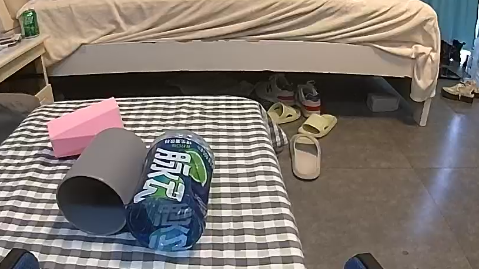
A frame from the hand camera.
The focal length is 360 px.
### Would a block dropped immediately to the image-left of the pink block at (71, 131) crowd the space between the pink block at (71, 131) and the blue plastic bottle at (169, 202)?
no

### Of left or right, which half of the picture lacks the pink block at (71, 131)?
right

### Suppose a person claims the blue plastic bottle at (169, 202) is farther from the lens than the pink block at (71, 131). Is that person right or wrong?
wrong

